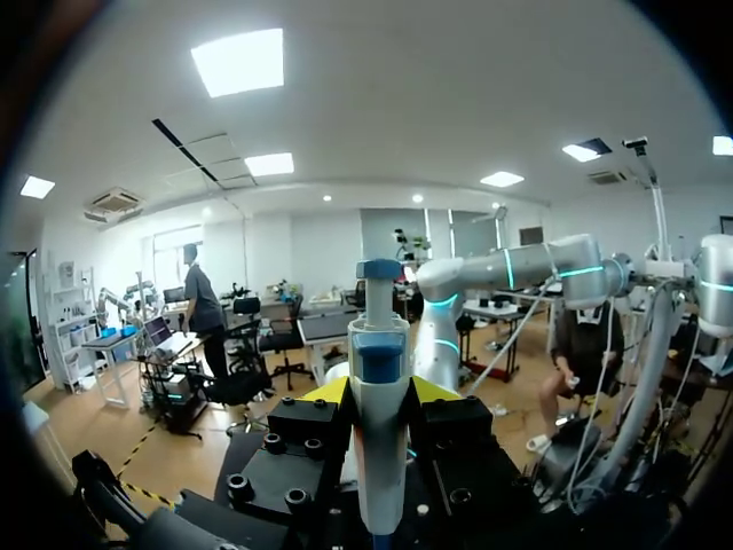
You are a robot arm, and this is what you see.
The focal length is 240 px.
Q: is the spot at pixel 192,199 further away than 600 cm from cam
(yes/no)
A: No
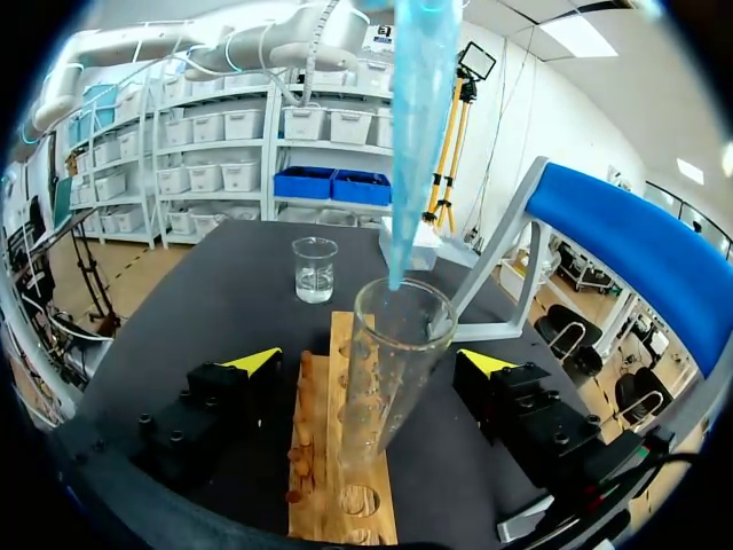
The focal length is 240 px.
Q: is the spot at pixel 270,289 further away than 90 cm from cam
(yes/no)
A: No
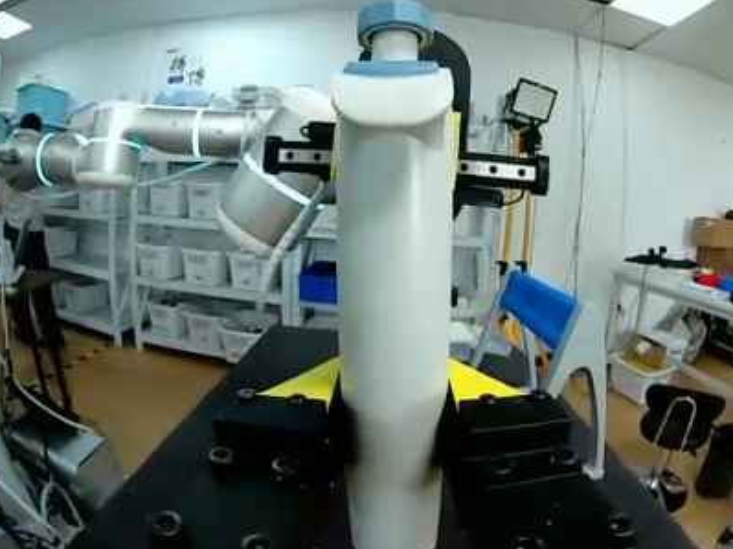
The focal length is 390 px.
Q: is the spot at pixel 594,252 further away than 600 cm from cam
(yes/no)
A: No
